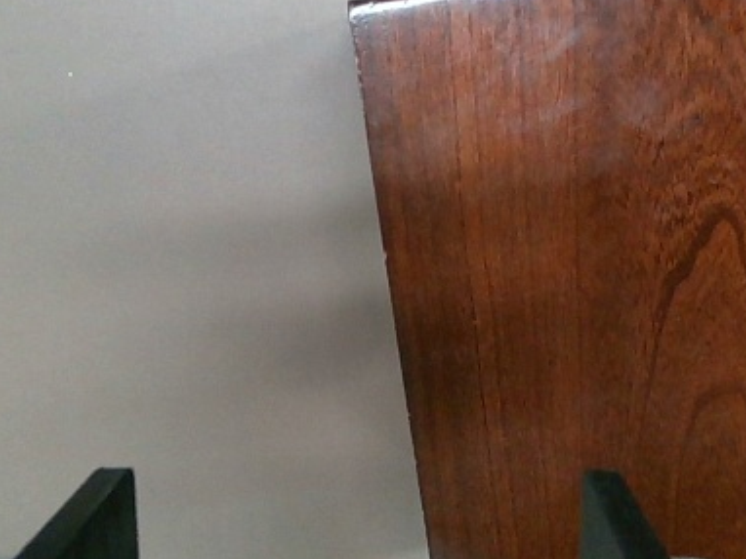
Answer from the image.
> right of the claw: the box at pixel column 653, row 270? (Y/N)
Y
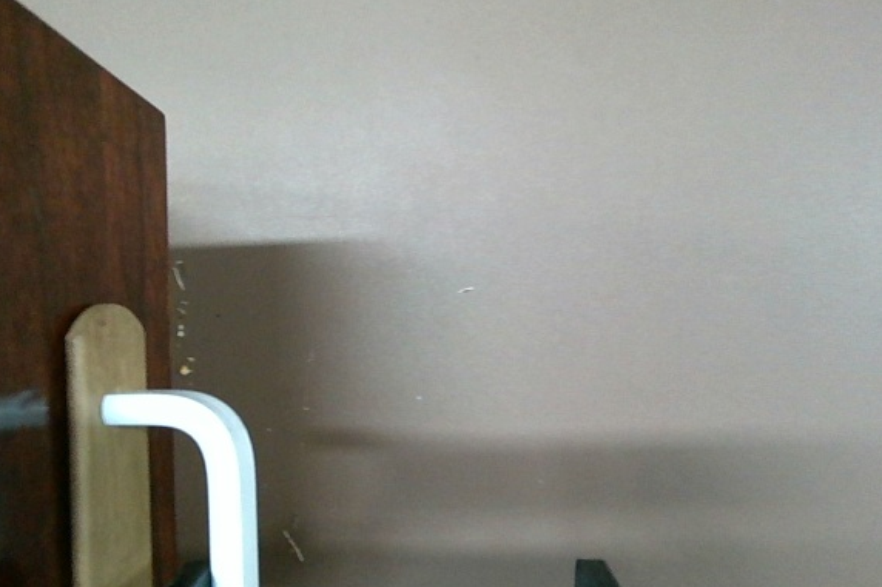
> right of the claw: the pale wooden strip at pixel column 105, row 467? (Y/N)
N
